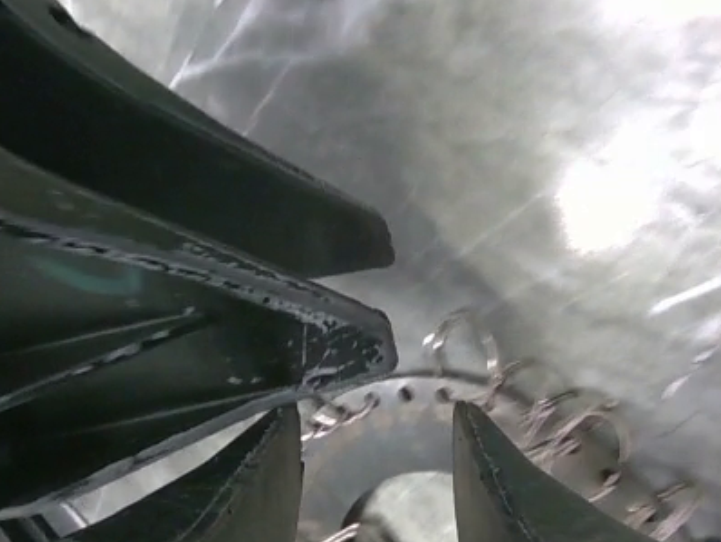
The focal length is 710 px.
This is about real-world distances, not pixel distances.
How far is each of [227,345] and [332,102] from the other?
83 millimetres

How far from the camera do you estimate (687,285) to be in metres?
0.143

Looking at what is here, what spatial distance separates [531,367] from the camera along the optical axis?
0.169m

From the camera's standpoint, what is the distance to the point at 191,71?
218 mm

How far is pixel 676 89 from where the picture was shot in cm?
13.7

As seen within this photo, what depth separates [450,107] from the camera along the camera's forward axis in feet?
0.552

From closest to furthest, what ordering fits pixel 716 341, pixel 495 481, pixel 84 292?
1. pixel 495 481
2. pixel 84 292
3. pixel 716 341

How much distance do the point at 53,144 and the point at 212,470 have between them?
0.263 feet

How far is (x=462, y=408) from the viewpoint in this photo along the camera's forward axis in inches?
5.43

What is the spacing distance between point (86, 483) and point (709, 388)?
0.412 ft

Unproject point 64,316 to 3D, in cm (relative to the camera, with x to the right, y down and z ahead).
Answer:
(-5.0, 0.8, 12.4)

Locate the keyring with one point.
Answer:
(531, 416)

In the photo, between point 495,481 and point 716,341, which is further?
point 716,341

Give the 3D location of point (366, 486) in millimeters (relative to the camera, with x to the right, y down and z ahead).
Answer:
(2, 65, 212)

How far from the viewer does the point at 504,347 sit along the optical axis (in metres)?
0.173

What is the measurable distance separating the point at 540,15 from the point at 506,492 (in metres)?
0.103

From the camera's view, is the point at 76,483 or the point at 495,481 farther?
the point at 76,483

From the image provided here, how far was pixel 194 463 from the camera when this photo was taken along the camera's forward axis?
0.266 metres
